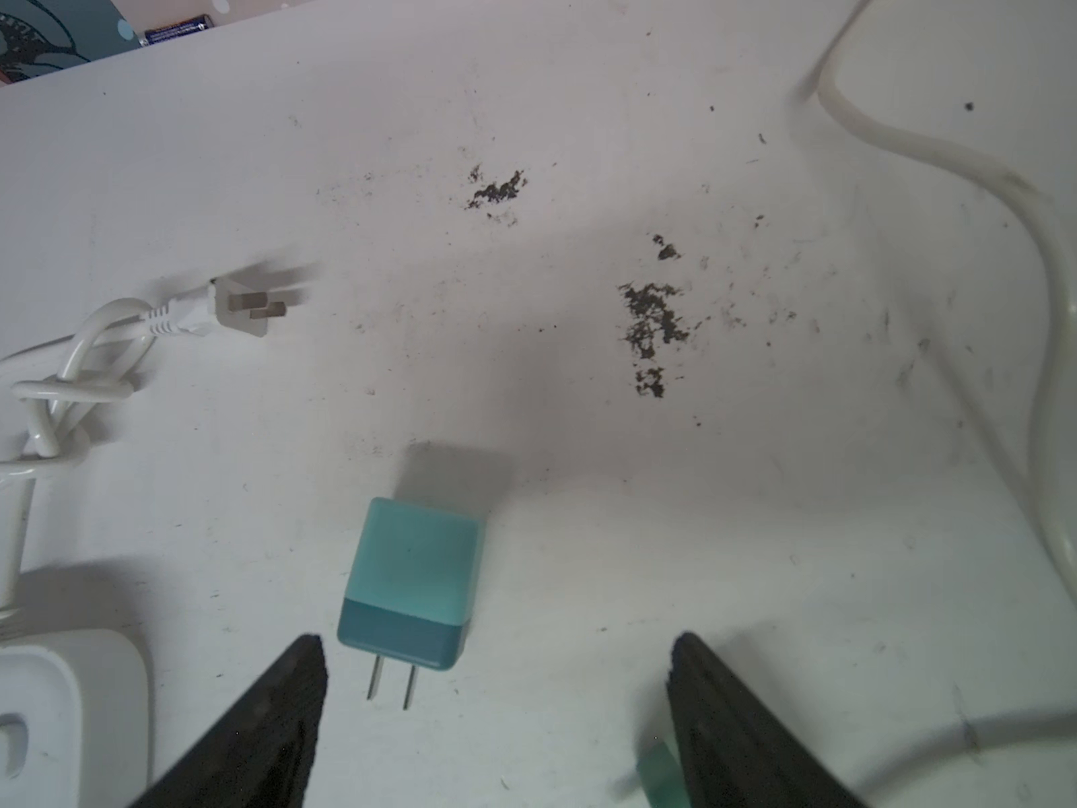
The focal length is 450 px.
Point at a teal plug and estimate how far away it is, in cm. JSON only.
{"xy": [409, 580], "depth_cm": 15.0}
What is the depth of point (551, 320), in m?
0.19
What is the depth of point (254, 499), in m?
0.19
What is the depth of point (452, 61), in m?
0.23
